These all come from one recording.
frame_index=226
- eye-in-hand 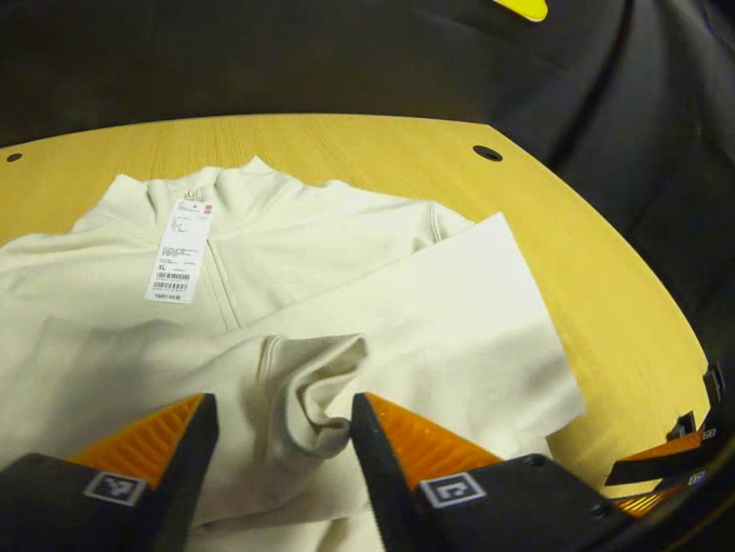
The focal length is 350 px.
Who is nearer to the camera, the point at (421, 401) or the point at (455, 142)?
the point at (421, 401)
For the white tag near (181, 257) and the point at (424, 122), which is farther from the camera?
the point at (424, 122)
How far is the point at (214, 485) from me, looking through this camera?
120 mm
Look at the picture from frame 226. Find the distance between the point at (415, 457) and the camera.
95 mm
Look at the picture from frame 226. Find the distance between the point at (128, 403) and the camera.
136 mm
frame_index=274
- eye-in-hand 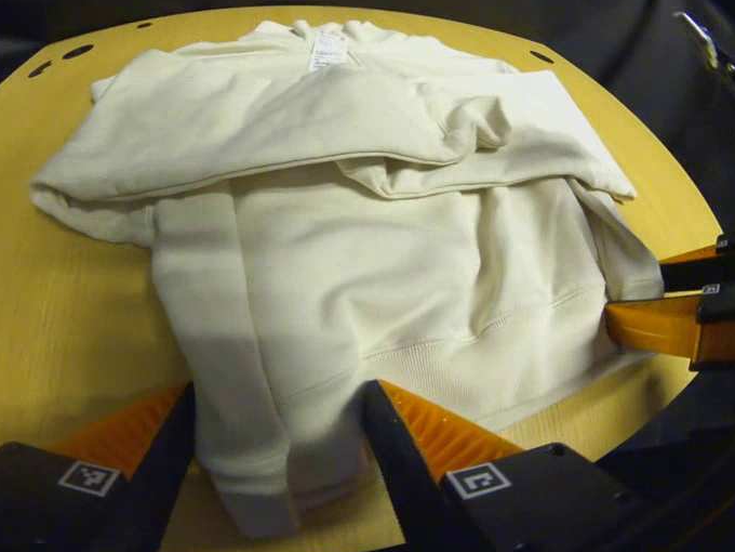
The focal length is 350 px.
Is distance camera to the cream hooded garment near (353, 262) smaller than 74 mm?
nope
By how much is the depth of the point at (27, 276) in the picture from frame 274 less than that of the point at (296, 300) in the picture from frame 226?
101 mm
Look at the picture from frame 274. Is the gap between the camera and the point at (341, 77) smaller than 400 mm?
yep
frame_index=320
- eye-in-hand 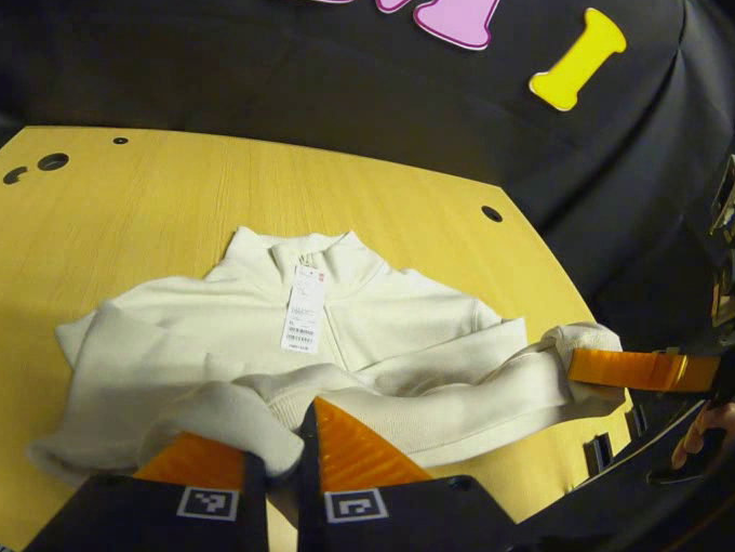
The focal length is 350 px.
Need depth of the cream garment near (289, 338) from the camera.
338 mm
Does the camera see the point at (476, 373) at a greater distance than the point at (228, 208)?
nope
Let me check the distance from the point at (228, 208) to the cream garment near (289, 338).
229 mm
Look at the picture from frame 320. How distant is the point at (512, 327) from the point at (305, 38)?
510 mm
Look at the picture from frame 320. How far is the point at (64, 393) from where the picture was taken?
201 mm
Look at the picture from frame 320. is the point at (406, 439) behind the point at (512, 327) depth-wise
nope
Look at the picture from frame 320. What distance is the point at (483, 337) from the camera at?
399 mm
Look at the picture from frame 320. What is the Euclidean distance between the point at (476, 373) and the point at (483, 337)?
54 mm
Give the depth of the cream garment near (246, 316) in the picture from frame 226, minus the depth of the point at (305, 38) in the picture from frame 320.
-151 mm
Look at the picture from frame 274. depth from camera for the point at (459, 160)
202 mm
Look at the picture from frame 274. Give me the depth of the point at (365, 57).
308 mm
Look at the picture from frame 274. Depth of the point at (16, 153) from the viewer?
171 mm
